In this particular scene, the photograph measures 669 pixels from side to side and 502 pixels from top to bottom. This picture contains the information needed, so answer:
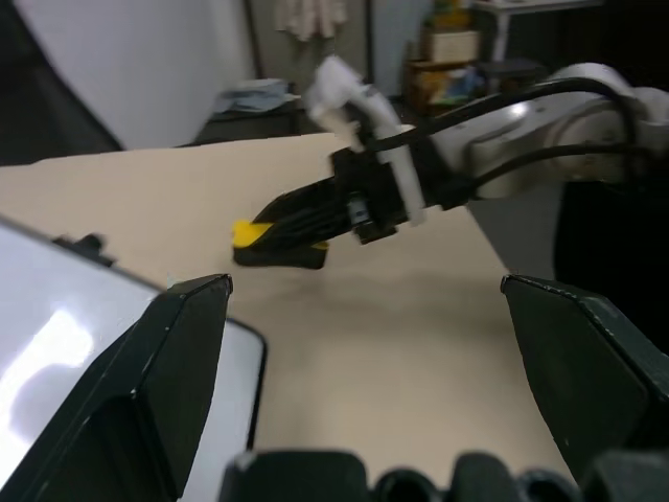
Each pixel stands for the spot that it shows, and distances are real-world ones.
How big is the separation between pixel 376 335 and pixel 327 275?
7.5cm

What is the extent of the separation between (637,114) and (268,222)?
0.234 meters

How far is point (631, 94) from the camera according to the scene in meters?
0.230

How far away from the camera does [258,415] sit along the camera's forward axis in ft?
0.783

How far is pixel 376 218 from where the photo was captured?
265 mm

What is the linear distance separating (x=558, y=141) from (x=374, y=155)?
110mm

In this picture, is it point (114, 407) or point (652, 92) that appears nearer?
point (114, 407)

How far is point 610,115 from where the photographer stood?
0.761 feet

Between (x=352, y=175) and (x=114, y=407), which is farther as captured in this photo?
(x=352, y=175)

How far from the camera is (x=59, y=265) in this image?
0.720 ft

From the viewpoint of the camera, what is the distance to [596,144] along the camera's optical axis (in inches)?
9.26

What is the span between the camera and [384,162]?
255 millimetres

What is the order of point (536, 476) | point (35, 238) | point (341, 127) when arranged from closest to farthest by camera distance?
point (536, 476) → point (35, 238) → point (341, 127)

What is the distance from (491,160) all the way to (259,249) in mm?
160

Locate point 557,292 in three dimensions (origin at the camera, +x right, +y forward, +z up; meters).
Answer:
(0.044, 0.081, -0.008)

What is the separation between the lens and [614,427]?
6.5cm

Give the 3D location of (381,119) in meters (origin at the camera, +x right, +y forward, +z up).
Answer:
(0.030, 0.265, 0.086)

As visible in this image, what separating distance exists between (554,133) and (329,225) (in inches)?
5.76

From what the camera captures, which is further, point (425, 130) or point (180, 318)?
point (425, 130)

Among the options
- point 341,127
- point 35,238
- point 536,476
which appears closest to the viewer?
point 536,476

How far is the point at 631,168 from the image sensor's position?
24.6cm

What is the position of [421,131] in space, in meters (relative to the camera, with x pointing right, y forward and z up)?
(0.050, 0.235, 0.070)

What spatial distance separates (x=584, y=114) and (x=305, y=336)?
0.733 feet
